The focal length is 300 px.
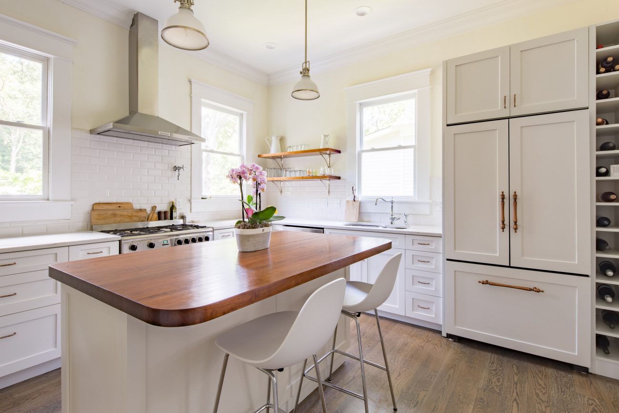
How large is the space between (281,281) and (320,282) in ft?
2.86

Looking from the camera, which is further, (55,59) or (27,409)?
(55,59)

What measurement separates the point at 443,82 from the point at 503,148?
80cm

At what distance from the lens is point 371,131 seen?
412 centimetres

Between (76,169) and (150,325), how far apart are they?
2592 millimetres

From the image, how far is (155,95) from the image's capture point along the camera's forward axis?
3375 millimetres

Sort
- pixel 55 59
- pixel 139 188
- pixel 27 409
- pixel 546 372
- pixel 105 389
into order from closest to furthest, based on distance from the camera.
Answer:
pixel 105 389
pixel 27 409
pixel 546 372
pixel 55 59
pixel 139 188

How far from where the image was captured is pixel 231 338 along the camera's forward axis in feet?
4.19

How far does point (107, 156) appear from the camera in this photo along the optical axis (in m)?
3.17

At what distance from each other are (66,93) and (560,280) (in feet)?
14.8

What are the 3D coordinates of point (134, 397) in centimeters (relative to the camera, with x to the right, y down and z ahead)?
(-60, 66, 105)

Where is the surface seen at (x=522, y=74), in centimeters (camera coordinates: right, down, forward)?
(170, -105, 243)

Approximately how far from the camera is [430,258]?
9.77 feet

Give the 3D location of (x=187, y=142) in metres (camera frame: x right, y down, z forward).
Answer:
(-1.44, -0.76, 3.58)

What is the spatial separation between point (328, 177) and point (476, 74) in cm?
208

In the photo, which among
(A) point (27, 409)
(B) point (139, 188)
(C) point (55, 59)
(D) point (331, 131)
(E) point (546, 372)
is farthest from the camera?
(D) point (331, 131)

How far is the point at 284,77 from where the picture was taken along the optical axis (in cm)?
490

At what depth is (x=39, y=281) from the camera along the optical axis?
2.23m

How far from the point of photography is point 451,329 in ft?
9.00

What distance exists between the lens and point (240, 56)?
4.35 meters

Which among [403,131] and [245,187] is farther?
[245,187]

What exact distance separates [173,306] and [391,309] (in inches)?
110
